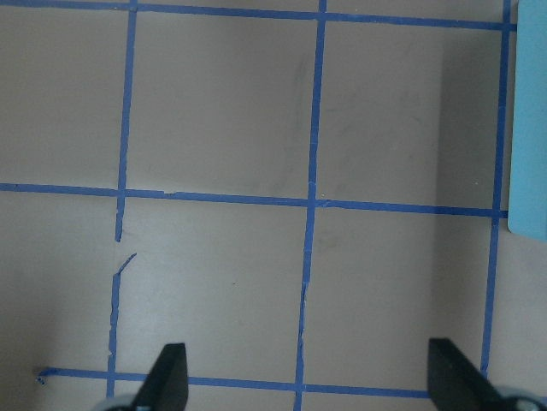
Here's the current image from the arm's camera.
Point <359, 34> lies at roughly 50.8 cm from the camera.
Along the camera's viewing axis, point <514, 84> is 50.8 cm out.
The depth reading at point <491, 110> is 50.9 cm.
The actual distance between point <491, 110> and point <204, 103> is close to 37.0 cm.
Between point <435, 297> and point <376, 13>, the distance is 37.5 cm.
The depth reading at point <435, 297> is 51.4 cm.
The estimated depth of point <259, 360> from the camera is 51.7 cm.
